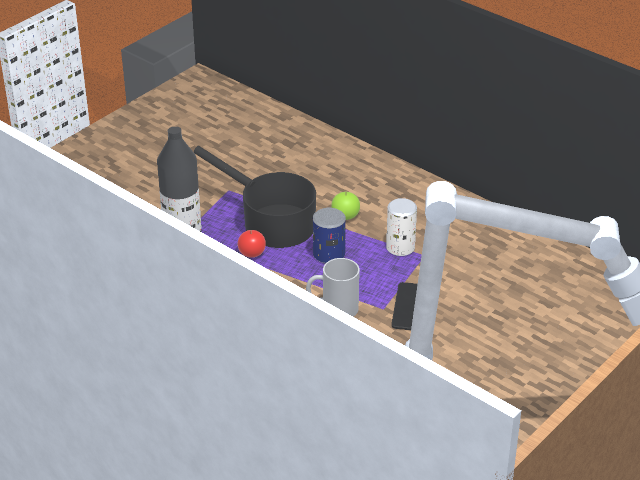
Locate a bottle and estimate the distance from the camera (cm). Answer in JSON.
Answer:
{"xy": [179, 180], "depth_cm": 313.8}

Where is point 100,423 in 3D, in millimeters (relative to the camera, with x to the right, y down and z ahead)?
(-454, 380, 2946)

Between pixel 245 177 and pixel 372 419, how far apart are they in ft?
3.813

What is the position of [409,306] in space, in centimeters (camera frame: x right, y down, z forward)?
(19.5, 14.5, 310.8)

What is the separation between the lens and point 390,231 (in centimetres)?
322.3

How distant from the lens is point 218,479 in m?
2.725

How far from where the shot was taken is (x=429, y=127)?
3.437 meters

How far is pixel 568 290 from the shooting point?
3.162 m

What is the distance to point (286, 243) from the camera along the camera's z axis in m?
3.275

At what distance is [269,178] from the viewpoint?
3.355 m

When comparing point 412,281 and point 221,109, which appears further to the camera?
point 221,109

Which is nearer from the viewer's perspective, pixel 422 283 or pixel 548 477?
pixel 548 477

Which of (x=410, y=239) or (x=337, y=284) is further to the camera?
(x=410, y=239)

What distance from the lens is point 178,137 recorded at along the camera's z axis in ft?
10.186

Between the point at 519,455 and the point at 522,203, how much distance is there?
4.184ft

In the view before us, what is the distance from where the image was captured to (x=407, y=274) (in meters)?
3.206

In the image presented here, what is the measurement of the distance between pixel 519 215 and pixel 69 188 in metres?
0.816

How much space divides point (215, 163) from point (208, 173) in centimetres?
15.7
